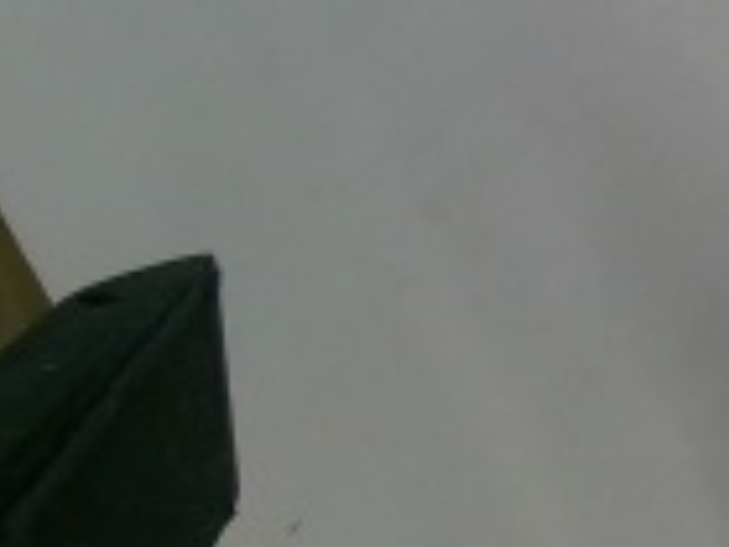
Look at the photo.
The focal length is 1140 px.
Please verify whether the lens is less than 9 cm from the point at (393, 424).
no

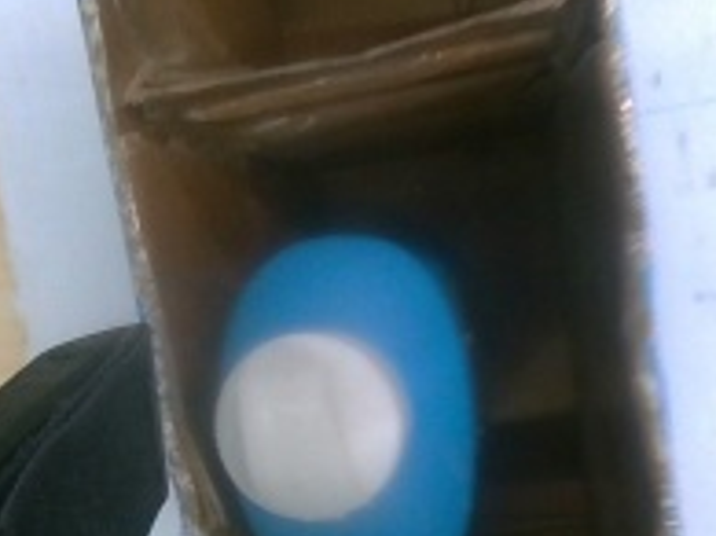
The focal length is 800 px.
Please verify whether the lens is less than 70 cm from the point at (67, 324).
yes

